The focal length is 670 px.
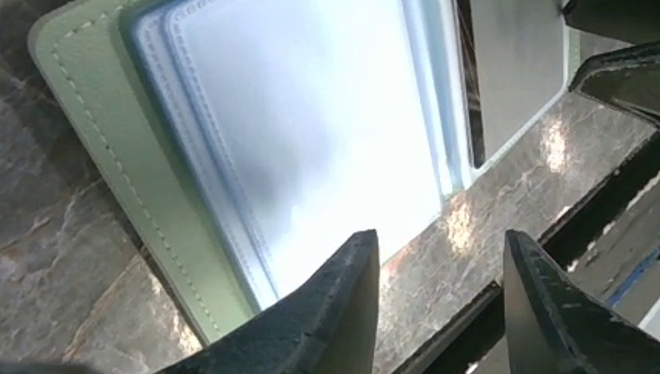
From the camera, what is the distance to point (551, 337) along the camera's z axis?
84 millimetres

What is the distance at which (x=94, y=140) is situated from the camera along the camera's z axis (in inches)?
4.83

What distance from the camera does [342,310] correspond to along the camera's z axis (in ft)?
0.33

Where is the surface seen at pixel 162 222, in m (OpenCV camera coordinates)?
(-0.032, 0.007, 0.138)

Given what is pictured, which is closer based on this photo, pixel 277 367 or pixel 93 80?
pixel 277 367

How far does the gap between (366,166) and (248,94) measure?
0.140 ft

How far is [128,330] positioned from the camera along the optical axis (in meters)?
0.15

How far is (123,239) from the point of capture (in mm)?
141

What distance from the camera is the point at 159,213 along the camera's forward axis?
0.14m

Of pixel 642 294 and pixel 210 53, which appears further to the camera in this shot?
pixel 642 294

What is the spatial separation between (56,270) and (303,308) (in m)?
0.06

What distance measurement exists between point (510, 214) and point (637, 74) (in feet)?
0.26

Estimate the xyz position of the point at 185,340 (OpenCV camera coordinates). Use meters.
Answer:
(-0.032, 0.035, 0.161)

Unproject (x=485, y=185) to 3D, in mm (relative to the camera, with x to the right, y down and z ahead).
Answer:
(54, -1, 224)

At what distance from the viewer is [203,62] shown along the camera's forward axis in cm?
12.5

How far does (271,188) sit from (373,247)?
2.9 cm

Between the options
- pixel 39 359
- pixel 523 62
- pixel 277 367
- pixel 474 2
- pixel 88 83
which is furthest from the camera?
pixel 523 62

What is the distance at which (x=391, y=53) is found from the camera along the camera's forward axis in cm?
15.5

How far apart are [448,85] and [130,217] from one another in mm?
86

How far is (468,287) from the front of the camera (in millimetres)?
241

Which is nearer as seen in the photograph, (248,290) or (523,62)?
(248,290)

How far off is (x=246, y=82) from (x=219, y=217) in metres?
0.03

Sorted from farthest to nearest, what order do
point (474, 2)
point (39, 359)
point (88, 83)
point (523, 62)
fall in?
1. point (523, 62)
2. point (474, 2)
3. point (39, 359)
4. point (88, 83)
